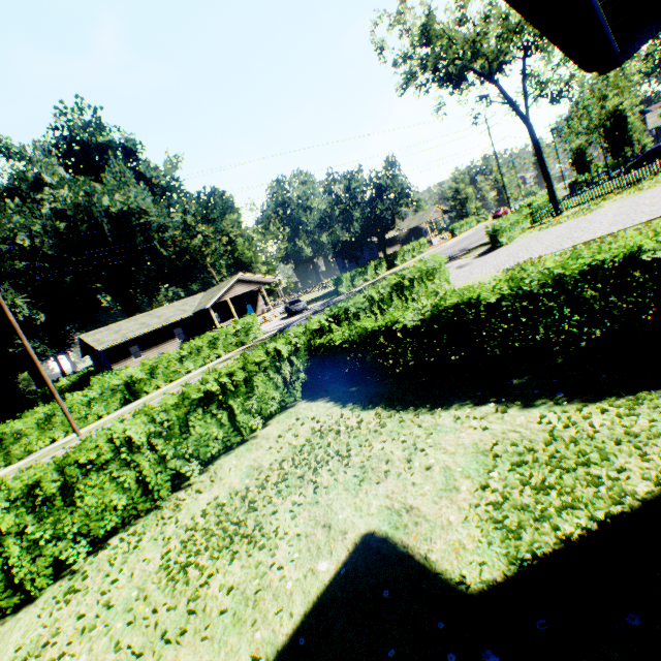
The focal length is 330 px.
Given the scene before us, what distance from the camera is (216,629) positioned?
4004mm

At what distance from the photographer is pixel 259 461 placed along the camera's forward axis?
7.68m

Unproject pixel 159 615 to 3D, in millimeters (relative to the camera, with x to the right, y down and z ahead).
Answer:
(-2362, 3931, 4566)

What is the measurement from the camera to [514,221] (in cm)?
2688

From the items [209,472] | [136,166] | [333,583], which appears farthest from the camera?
[136,166]

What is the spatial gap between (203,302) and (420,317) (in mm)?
36821

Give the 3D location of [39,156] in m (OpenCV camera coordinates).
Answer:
(-38.93, -23.30, 44.25)

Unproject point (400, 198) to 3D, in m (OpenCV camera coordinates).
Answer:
(8.96, -16.93, 42.50)

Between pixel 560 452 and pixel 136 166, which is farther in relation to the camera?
pixel 136 166

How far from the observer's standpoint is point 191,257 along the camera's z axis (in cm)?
5638

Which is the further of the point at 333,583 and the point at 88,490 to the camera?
the point at 88,490

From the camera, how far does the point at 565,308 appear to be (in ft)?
20.8

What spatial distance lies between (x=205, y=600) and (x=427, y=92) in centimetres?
3823

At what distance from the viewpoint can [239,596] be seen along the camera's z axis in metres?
4.33

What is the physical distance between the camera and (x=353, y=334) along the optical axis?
9531 millimetres

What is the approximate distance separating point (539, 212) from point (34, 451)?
40701 mm

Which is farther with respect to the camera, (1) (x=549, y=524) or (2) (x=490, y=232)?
(2) (x=490, y=232)

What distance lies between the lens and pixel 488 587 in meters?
3.05

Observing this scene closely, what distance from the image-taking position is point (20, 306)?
38.1 meters

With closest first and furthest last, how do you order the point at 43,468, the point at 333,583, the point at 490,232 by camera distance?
the point at 333,583 → the point at 43,468 → the point at 490,232

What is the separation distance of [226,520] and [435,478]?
3798 mm

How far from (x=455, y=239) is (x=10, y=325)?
200 feet

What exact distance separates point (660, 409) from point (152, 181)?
229ft
